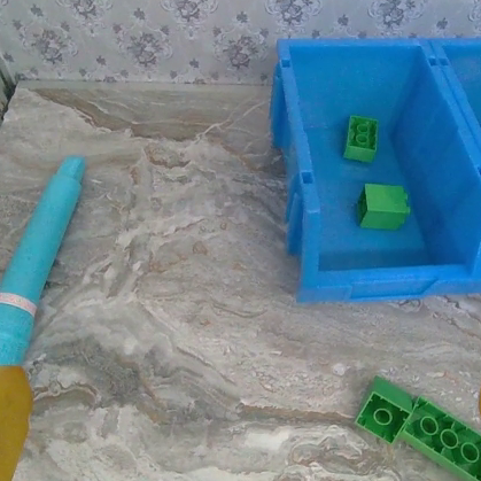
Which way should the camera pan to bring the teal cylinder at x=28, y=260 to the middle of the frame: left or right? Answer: left
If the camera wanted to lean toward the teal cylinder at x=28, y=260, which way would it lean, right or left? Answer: left
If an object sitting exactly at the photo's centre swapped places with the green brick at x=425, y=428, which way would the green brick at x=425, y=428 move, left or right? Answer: left
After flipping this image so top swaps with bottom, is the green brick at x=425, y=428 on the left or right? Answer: right
